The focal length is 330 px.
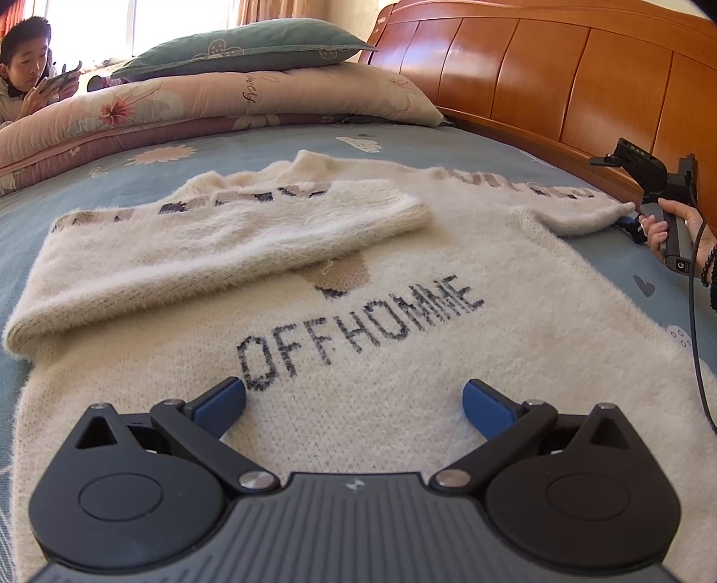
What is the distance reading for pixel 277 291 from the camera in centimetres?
20.2

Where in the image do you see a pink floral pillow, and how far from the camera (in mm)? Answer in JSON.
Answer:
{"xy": [202, 103], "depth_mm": 600}

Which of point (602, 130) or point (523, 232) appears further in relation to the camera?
point (602, 130)

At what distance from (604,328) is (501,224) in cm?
14.4

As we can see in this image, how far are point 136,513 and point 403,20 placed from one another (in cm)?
168.5

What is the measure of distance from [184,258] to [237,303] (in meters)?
0.06

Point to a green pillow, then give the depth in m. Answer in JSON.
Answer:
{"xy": [242, 45], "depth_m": 0.643}

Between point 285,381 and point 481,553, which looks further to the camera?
point 285,381

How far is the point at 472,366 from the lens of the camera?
16.3 cm

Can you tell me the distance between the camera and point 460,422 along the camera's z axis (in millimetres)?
135

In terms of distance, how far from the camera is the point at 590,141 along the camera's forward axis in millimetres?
598

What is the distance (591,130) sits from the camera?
58.5 centimetres

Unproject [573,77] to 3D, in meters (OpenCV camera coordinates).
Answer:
(0.563, -0.583, 0.575)

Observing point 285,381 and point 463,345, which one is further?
point 463,345

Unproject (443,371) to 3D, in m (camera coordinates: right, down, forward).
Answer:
(0.043, 0.034, 0.158)

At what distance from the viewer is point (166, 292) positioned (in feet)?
0.57

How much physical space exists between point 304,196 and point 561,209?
34.8 centimetres

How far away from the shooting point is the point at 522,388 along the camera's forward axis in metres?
0.15

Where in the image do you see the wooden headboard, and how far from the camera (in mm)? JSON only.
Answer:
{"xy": [560, 81], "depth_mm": 611}

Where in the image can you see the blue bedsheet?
(448, 144)

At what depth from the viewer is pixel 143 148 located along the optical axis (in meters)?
0.58
